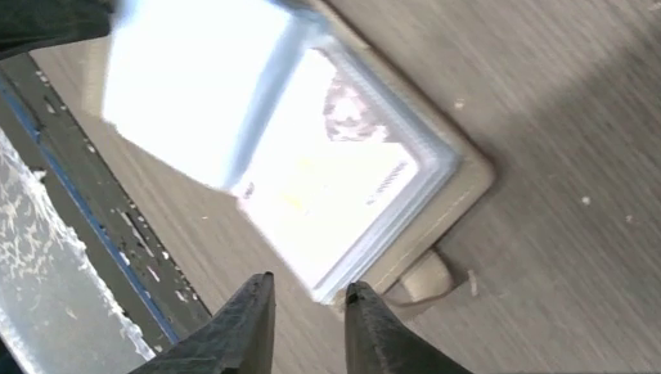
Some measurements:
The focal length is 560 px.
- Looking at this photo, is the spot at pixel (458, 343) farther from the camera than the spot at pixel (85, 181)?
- no
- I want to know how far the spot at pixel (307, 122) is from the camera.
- about 19.6 centimeters
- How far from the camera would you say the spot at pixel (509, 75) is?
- about 15.6 centimeters
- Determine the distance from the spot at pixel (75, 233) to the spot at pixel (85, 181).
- about 6.1 centimeters
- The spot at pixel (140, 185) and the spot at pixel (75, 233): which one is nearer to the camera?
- the spot at pixel (140, 185)
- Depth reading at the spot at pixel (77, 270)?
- about 43.9 centimeters
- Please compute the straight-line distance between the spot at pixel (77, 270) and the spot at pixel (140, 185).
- about 16.4 centimeters
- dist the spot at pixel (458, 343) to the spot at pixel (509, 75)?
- about 10.1 centimeters
